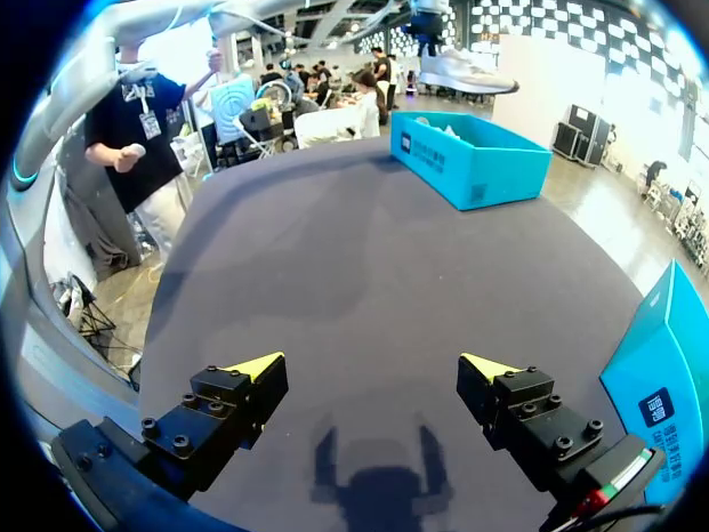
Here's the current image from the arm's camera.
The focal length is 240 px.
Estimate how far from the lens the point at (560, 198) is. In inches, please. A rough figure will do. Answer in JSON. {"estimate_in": 79}
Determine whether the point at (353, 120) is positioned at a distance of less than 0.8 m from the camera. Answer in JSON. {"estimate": false}
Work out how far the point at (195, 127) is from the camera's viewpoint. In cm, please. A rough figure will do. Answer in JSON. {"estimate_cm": 284}
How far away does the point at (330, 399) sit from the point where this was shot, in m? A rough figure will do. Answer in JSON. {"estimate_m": 0.23}
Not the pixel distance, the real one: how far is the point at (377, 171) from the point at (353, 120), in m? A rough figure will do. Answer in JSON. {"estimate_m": 1.23}
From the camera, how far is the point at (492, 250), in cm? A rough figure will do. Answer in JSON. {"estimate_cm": 37}
